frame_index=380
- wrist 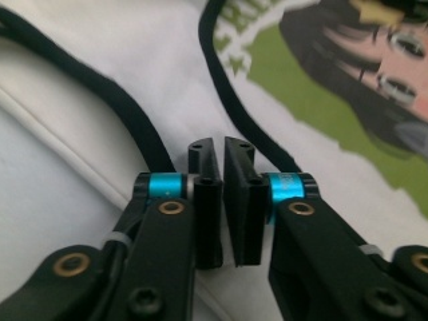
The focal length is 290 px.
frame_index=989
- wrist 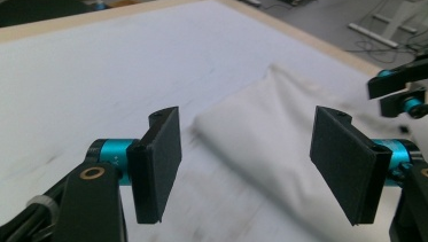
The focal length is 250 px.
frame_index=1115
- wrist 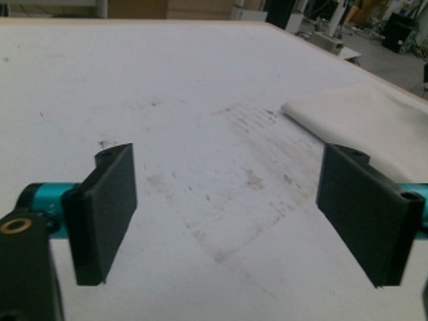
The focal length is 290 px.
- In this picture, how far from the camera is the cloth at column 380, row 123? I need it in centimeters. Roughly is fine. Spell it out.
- Thirty-three centimetres
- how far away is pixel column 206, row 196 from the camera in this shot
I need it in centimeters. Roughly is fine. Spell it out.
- Twenty centimetres
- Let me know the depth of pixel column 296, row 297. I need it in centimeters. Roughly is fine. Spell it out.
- Sixteen centimetres
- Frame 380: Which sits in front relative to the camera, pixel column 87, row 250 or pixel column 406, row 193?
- Pixel column 87, row 250
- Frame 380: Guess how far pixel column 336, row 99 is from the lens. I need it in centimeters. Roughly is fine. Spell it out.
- Sixteen centimetres
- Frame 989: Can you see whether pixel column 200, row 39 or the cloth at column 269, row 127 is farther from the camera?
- Pixel column 200, row 39
